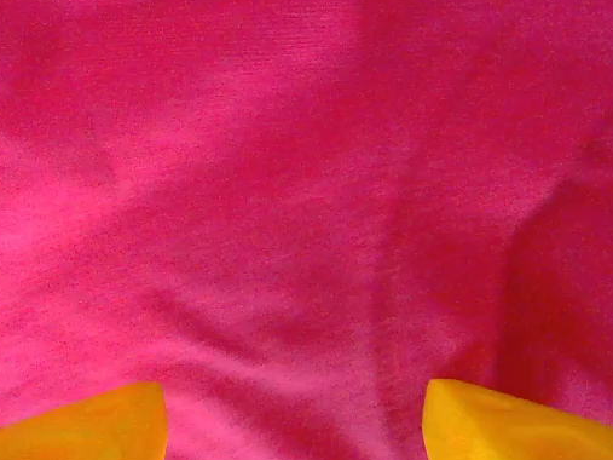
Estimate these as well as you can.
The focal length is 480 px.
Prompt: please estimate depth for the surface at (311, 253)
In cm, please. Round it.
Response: 9cm

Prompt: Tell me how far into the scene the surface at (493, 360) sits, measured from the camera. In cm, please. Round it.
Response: 10cm

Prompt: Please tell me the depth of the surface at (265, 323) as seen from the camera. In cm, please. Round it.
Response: 10cm

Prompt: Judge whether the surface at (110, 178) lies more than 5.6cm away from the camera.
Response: yep

